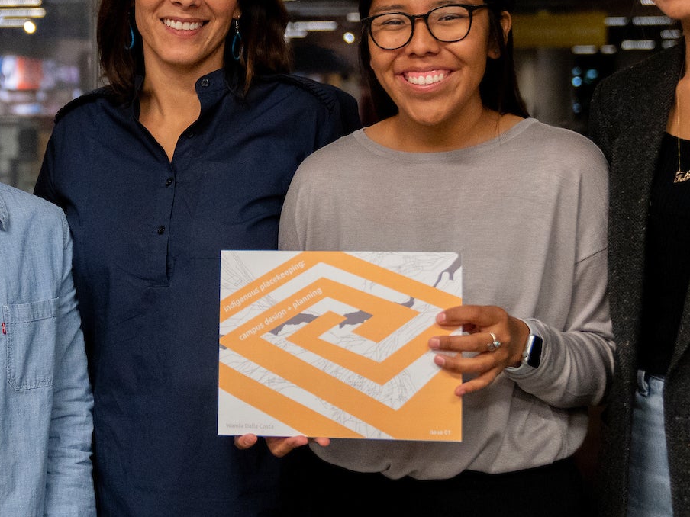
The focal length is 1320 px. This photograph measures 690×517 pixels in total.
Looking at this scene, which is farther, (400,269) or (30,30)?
(30,30)

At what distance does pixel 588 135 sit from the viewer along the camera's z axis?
87.9 inches

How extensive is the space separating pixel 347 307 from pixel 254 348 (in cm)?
15

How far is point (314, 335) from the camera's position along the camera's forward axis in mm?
1898

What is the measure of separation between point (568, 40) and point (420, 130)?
98 centimetres

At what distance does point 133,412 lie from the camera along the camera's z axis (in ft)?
6.91

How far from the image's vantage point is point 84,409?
2.07 metres

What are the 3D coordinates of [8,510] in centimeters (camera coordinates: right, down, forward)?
(-50, 37, 194)

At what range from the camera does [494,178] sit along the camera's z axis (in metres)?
1.98

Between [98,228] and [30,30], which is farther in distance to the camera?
[30,30]

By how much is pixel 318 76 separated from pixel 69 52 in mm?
715

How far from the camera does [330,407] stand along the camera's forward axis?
189cm

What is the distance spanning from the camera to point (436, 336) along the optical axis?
1849 mm

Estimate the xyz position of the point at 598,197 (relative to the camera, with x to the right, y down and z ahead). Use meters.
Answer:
(0.37, -0.09, 1.99)

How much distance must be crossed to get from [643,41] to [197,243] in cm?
130

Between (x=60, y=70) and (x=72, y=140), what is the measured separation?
1044 millimetres

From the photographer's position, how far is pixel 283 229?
2.07 meters

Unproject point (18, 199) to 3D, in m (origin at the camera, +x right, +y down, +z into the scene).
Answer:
(-0.52, -0.09, 2.04)

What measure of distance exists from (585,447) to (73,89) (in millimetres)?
1475

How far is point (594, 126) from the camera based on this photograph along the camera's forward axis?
6.95ft

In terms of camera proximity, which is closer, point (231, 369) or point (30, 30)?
point (231, 369)
